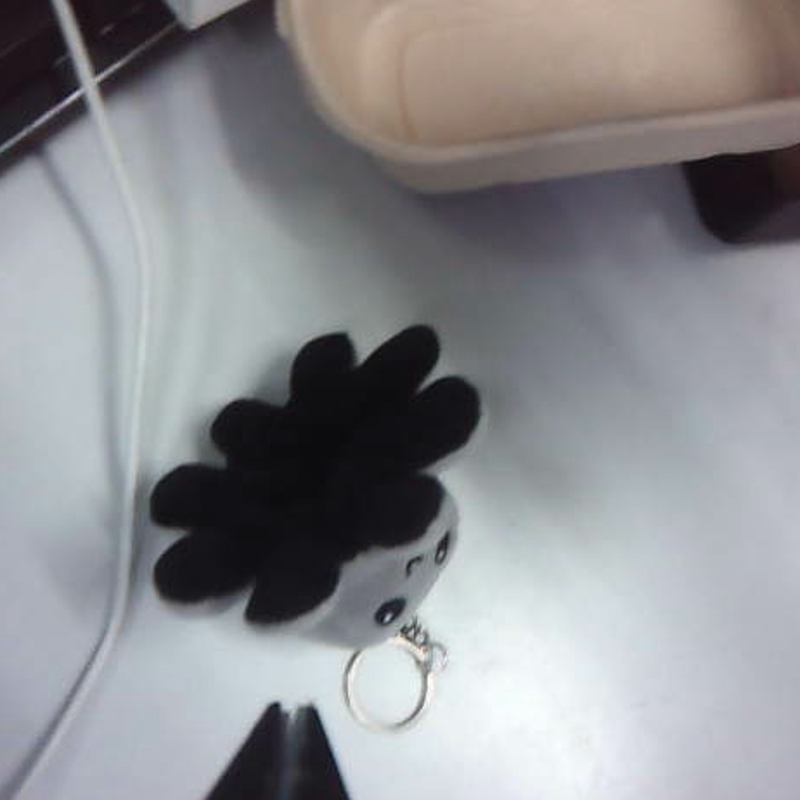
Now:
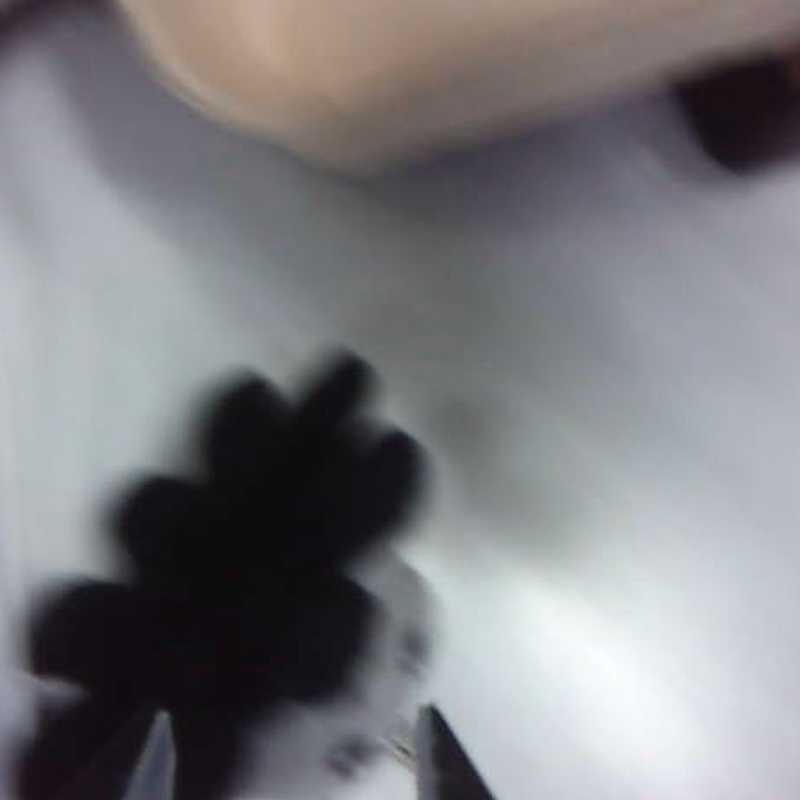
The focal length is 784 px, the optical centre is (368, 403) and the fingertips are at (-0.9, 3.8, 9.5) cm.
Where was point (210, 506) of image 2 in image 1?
[304, 423]
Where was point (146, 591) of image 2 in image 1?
[244, 474]
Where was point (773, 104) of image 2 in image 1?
[758, 191]
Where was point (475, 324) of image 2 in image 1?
[511, 328]
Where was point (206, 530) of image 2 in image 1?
[299, 439]
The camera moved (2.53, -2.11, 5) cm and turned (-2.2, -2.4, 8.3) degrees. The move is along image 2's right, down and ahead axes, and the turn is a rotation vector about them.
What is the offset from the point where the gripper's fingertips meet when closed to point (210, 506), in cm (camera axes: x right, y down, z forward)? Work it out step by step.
In image 1: (304, 423)
Lens distortion: small
Without the rotation = (304, 423) rotated by (2.2, 2.4, -8.3) degrees = (338, 400)
Shift in x = 338 − 210 = 128 px
Pixels from centre = 338 − 368 = -30 px
Depth = (focal length × move right − pixels from centre × move ahead) / shift = (784 × 2.53 − (-30) × 5) / 128 = (1983.52 − (-150)) / 128 = 2133.52 / 128 = 16.7 cm
Right of the camera = (x − centre x) × depth / focal length = (210 − 368) × 16.7 / 784 = -3.4 cm
Down from the camera = (y − centre y) × depth / focal length = (506 − 403) × 16.7 / 784 = 2.2 cm
Offset = (right, down, depth) − fingertips = (-3.4, 2.2, 16.7) − (-0.9, 3.8, 9.5) = (-2.5, -1.6, 7.2) cm
Would closing now pinch that exact spot? no
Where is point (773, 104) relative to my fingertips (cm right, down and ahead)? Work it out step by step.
In image 1: (758, 191)
Lens distortion: small
Without the rotation = (758, 191) rotated by (2.2, 2.4, -8.3) degrees = (767, 95)
Shift in y = 95 − 104 = -9 px, too small to triangulate
Depth ≈ 20.6 cm
Right of the camera = (x − centre x) × depth / focal length = (773 − 368) × 20.6 / 784 = 10.6 cm
Down from the camera = (y − centre y) × depth / focal length = (104 − 403) × 20.6 / 784 = -7.9 cm
Offset = (right, down, depth) − fingertips = (10.6, -7.9, 20.6) − (-0.9, 3.8, 9.5) = (11.5, -11.7, 11.1) cm
Would closing now pinch that exact spot? no
